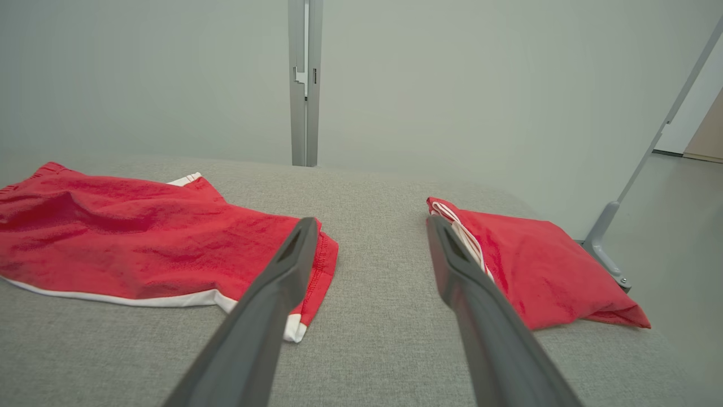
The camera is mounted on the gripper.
Okay, how far behind point (323, 289) does point (469, 101) sit? Give it in inches.
17.2 inches
point (596, 101) vs point (260, 308), which is further away
point (596, 101)
What distance is point (649, 344) from the camera at? Give it in inches.
9.7 inches
Need depth of point (522, 95) from the camera. Give it in inches.
26.7 inches
camera to point (437, 348) distance pls
Give it in inches.
8.6 inches
Measure the straight-line distance from point (323, 289) to point (469, 101). Give it in inches.
24.6 inches
